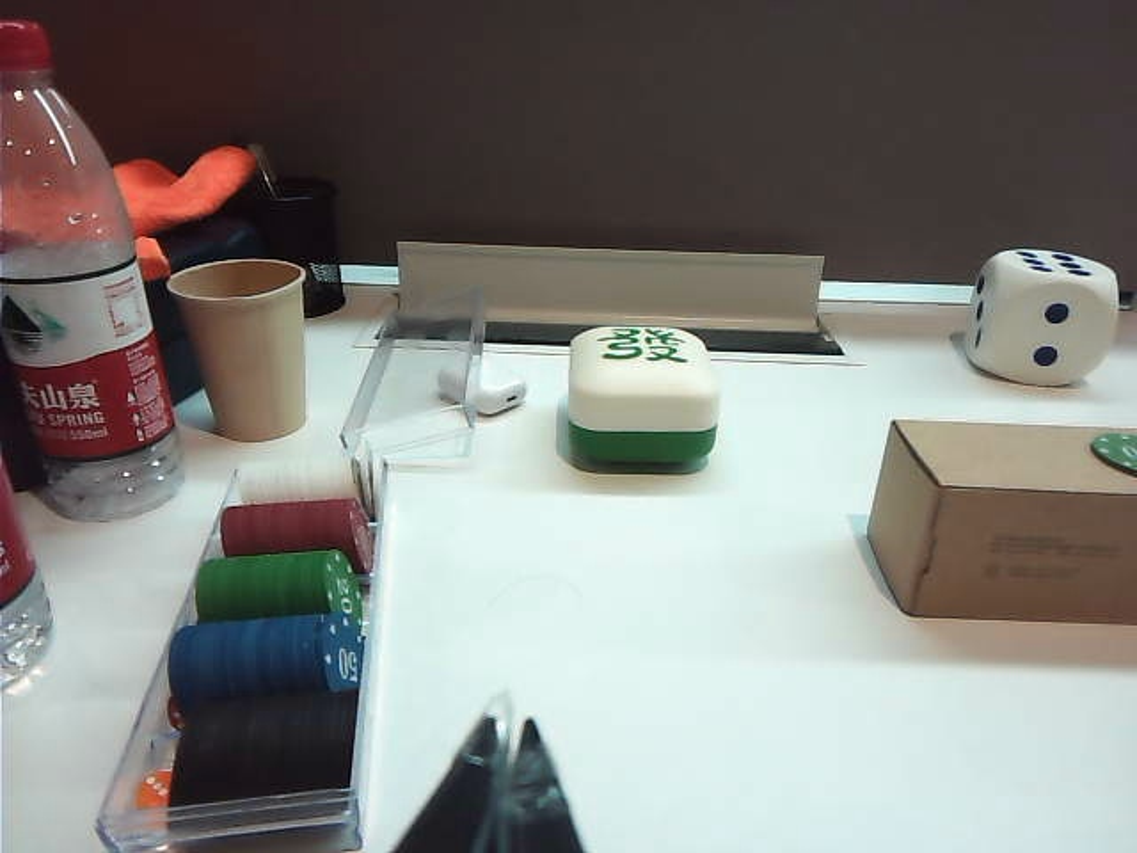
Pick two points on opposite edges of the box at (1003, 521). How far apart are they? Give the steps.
True span: about 8.9 cm
Edge pixels: (1001, 617), (1007, 425)
Span in pixels = sqrt((1007 - 1001)^2 + (617 - 425)^2) = 192 px
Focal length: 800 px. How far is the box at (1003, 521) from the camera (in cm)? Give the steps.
Depth = focal length * true span / span in pixels = 800 * 8.9 / 192 = 37.1 cm
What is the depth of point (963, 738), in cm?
30.2
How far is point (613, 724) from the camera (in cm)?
30.3
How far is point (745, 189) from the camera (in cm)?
71.2
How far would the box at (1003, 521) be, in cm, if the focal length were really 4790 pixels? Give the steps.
Depth = focal length * true span / span in pixels = 4790 * 8.9 / 192 = 222.0 cm
